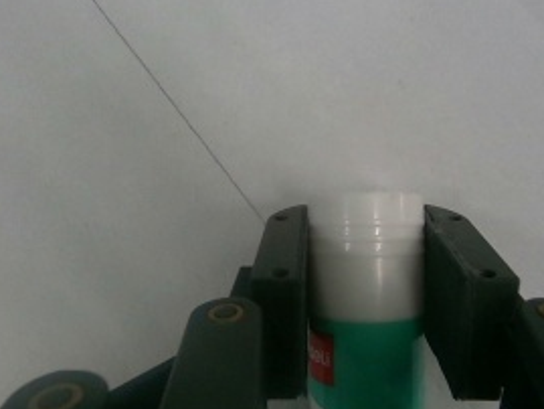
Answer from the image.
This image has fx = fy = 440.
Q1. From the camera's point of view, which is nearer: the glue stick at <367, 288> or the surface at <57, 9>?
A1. glue stick at <367, 288>

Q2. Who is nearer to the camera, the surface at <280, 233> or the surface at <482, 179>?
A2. surface at <280, 233>

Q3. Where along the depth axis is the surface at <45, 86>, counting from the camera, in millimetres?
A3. 122

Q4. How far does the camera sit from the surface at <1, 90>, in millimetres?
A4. 124

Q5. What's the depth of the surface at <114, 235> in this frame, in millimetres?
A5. 118

